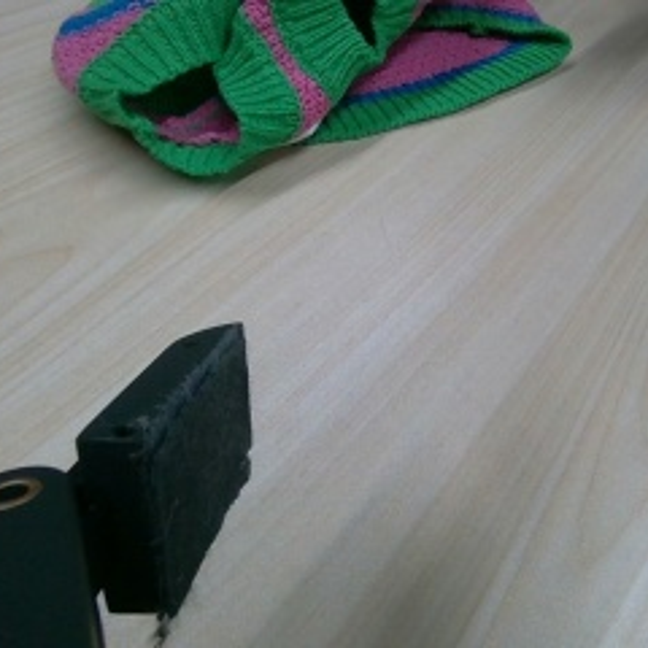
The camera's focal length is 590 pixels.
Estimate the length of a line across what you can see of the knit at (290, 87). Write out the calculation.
True size ≈ 17.0 cm
Endpoints: (68, 87), (511, 87)
Apparent size = 511 − 68 = 443 px
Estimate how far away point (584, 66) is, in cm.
27.3
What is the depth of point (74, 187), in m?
0.193
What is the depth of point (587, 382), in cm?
17.0
